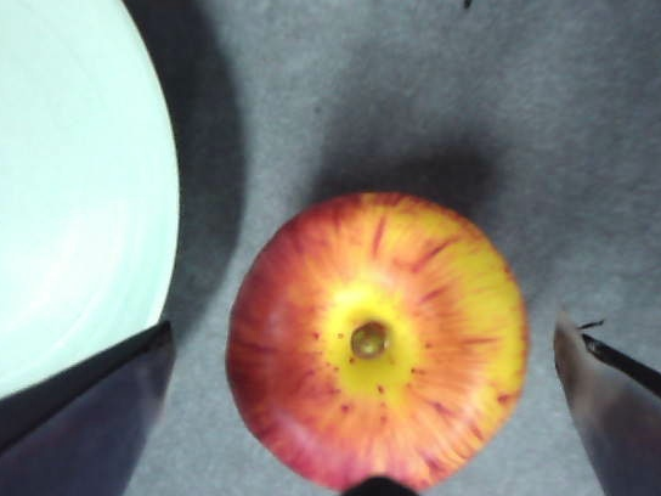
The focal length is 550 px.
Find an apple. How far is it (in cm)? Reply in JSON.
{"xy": [378, 330], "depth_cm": 11.7}
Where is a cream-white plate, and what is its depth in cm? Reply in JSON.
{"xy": [75, 230], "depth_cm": 17.9}
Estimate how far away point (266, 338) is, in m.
0.12
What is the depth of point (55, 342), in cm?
18.2
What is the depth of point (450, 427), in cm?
11.5
